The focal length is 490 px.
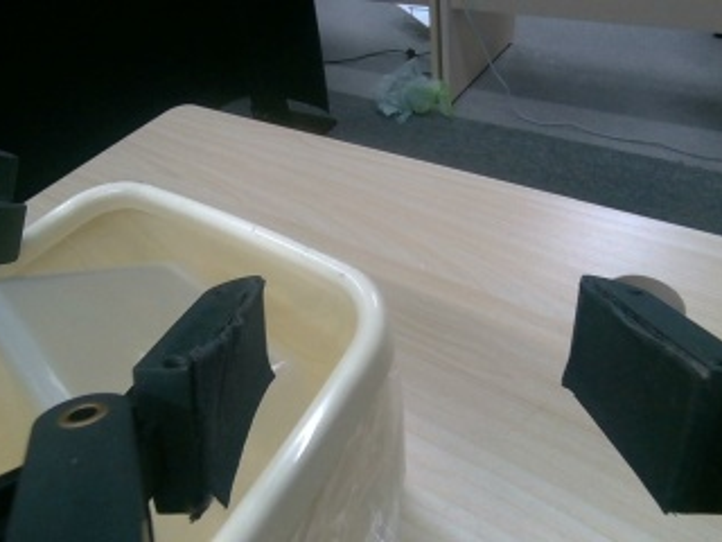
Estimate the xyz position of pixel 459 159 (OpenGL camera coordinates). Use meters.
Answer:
(0.329, 0.373, -1.630)

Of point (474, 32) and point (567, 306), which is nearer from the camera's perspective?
point (567, 306)

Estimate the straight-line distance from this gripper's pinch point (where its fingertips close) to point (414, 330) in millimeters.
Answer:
217

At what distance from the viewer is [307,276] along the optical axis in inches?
6.82

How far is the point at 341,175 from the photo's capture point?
17.87 inches

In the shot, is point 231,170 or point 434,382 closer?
point 434,382

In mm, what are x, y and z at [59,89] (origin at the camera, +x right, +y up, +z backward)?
(-584, 353, -961)

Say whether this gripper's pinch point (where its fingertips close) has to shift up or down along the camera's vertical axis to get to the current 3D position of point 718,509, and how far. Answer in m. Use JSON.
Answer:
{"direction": "down", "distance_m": 0.028}

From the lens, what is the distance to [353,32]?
251.6 cm

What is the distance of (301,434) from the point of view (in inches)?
5.03

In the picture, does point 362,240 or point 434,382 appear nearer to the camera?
point 434,382

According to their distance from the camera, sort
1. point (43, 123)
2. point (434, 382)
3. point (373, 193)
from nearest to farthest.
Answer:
point (434, 382), point (373, 193), point (43, 123)

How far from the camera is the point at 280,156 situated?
490 millimetres

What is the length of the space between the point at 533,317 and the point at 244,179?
0.972ft

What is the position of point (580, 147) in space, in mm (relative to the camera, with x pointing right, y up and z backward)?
(720, 402, -1579)

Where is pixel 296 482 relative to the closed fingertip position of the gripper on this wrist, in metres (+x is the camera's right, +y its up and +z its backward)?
(-0.028, -0.047, -0.012)

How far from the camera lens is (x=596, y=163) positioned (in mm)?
1515

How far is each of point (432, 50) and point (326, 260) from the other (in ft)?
6.154

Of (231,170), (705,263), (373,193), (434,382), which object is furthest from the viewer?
(231,170)

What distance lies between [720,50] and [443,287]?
2.239 metres

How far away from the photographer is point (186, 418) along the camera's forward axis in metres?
0.067

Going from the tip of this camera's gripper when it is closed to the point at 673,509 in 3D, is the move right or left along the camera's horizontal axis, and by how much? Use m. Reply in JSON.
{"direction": "right", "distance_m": 0.034}

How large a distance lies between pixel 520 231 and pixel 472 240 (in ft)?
0.122

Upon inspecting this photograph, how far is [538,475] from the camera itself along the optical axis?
0.251 meters

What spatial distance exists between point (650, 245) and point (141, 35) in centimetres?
114.6

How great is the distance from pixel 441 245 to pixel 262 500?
281 millimetres

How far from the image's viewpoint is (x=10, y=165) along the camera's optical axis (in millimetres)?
244
